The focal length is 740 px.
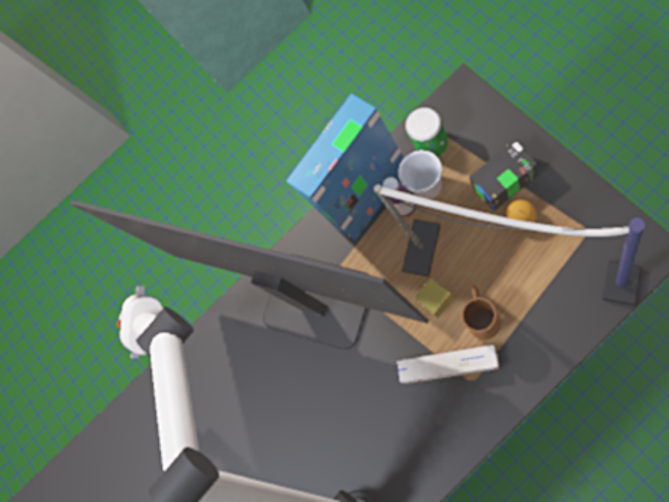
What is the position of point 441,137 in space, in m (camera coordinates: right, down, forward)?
(0.228, -0.241, 1.549)

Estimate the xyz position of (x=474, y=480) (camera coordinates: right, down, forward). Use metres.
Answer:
(0.439, 0.713, 2.314)

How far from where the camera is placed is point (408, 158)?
1542 millimetres

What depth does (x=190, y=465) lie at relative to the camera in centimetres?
95.9

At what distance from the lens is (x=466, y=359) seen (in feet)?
4.751

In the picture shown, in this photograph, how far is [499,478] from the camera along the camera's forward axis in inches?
90.23

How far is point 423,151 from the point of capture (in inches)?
62.26

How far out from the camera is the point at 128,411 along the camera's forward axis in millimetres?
1685

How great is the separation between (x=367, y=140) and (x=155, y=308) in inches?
19.46

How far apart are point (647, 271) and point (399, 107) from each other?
4.852 ft

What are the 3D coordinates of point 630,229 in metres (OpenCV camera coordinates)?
(0.438, -0.032, 1.063)

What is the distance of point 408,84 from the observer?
2743 mm

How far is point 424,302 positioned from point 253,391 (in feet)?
1.381

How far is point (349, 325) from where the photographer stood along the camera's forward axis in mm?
1568

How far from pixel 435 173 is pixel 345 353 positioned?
17.03 inches

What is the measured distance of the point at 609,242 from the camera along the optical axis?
1.457m

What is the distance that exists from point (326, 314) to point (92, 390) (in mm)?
1539
